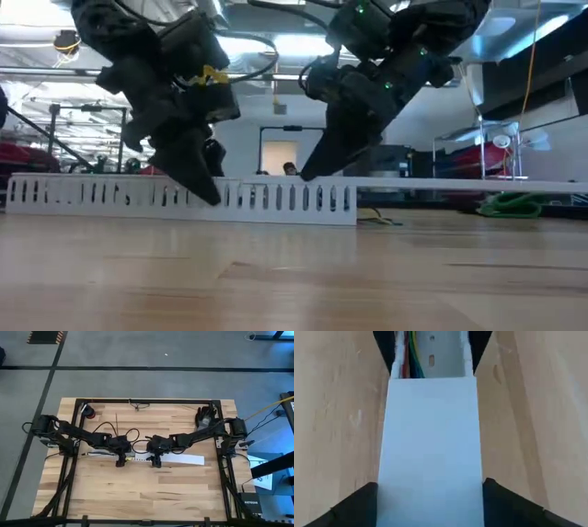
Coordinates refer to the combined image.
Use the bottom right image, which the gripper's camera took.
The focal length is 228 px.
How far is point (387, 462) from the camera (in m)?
0.104
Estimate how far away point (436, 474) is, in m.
0.099
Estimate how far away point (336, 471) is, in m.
0.160
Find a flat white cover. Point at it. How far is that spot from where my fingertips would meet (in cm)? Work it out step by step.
Where the fingertips would meet: at (433, 495), depth ≈ 10.9 cm
Flat white cover: at (429, 471), depth ≈ 10.0 cm
Ahead = object depth − fingertip depth = 10.0 − 10.9 = -0.9 cm
Right of the fingertips ≈ -0.3 cm
Down from the fingertips ≈ -1.2 cm
Total distance = √(ahead² + right² + down²) = √((-0.9)² + (-0.3)² + (-1.2)²) = 1.5 cm
